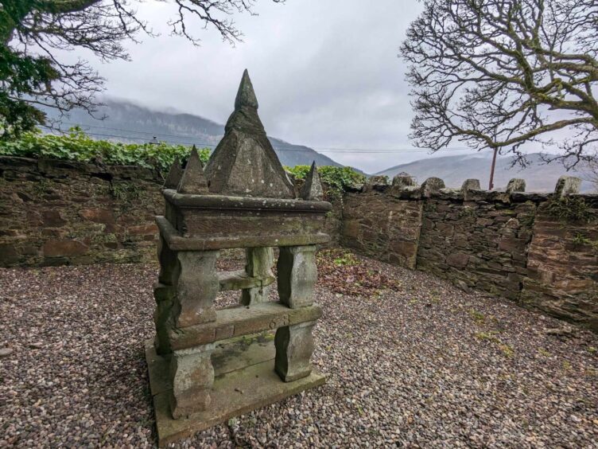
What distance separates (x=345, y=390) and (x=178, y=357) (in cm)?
167

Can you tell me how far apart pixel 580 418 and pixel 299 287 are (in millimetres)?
3090

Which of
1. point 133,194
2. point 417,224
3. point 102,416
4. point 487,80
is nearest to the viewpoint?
point 102,416

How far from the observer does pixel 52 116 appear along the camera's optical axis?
17.3 ft

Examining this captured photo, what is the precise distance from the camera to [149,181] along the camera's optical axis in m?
6.09

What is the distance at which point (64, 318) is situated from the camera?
11.8ft

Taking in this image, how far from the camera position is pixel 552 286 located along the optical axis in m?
4.89

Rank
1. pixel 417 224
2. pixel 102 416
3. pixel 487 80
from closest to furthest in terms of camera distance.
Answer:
pixel 102 416 < pixel 417 224 < pixel 487 80

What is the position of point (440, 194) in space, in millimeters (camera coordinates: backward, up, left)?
(-6805, 765, -3621)

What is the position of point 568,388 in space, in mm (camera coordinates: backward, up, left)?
(-3084, -1909, -3139)

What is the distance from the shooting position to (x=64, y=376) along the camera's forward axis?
2502 millimetres

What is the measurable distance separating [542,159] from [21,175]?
15346 mm

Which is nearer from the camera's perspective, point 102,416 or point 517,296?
point 102,416

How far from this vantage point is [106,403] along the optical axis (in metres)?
2.22

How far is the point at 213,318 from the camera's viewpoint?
6.91 feet

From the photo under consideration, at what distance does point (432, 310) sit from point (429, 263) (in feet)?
7.73

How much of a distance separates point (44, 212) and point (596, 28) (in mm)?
14846

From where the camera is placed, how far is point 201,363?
2.10 metres

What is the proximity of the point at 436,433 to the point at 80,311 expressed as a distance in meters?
4.64

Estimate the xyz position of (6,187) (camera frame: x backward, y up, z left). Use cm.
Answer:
(-496, 69, 547)

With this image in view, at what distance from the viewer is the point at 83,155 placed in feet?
18.0

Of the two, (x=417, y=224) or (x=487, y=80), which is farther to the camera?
(x=487, y=80)

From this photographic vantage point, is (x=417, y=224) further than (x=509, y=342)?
Yes
